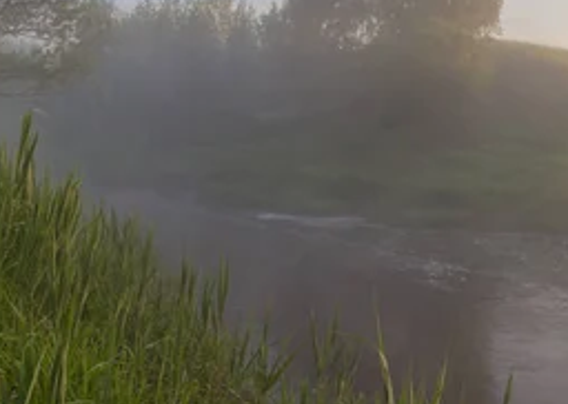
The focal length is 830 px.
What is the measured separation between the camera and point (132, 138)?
49.5 meters

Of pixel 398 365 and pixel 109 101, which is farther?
pixel 109 101

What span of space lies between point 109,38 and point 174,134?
19.7 m

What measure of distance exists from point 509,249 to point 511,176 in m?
9.59

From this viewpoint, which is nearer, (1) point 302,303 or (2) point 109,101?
(1) point 302,303

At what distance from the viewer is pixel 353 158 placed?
124ft

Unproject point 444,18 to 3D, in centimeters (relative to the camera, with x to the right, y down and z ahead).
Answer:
(693, -811, 3846)

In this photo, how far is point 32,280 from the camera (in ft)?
14.4

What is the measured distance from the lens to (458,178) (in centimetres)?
3289

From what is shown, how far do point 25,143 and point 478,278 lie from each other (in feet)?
53.5

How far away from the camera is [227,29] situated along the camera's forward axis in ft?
191

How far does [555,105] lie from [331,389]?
36422 millimetres

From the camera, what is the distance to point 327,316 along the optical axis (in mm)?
15222

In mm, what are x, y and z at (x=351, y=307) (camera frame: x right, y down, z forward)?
(1229, 1994, 16377)

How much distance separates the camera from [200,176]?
4096 cm

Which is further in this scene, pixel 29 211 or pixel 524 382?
pixel 524 382

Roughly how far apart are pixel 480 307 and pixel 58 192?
1325 cm

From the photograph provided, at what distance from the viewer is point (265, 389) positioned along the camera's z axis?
5.48 metres

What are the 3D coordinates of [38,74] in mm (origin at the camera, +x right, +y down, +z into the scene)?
(-8314, -4360, 27421)

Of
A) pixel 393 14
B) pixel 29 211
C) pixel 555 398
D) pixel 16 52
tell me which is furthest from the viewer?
pixel 393 14

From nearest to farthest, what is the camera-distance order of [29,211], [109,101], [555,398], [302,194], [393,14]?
[29,211], [555,398], [302,194], [393,14], [109,101]

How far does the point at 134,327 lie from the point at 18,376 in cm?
211

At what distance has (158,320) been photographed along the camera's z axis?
5.80m
